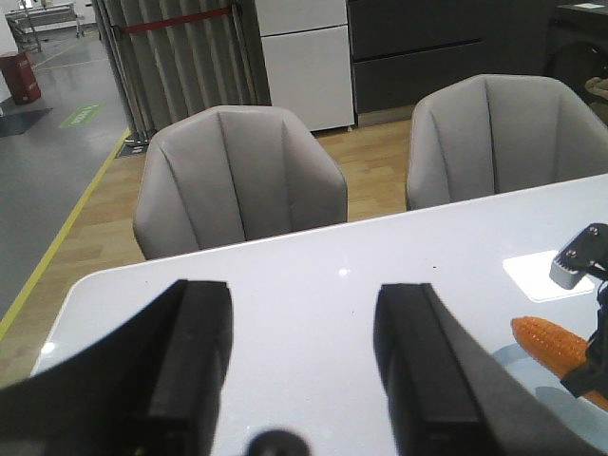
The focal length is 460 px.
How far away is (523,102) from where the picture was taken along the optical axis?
1.08 metres

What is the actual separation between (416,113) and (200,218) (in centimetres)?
57.4

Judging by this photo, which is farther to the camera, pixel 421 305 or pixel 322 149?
pixel 322 149

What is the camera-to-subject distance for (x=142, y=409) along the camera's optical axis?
76 millimetres

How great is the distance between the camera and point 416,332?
9.3 centimetres

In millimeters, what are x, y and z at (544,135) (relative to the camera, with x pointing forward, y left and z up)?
(1064, -544, 162)

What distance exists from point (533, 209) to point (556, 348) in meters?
0.47

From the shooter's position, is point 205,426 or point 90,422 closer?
point 90,422

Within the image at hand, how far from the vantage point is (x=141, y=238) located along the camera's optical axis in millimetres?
1019

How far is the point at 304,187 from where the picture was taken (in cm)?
113.0

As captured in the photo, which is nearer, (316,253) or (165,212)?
(316,253)

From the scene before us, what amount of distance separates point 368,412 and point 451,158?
0.69 m

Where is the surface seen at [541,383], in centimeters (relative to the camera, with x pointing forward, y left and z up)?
(55.3, -27.8, -20.7)

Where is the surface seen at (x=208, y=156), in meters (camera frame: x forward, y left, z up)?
(1.141, 0.236, 0.124)

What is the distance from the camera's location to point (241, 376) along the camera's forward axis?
2.047 ft

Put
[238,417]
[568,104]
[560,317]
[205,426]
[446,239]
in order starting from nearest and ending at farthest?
[205,426] → [238,417] → [560,317] → [446,239] → [568,104]

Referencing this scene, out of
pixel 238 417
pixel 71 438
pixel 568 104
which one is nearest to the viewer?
pixel 71 438

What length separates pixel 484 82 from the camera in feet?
3.66

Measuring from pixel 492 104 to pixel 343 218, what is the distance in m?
0.44

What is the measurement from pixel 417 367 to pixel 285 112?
1.12 m

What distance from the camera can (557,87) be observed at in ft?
3.48

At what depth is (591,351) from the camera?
40.1 centimetres

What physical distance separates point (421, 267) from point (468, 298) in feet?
0.33
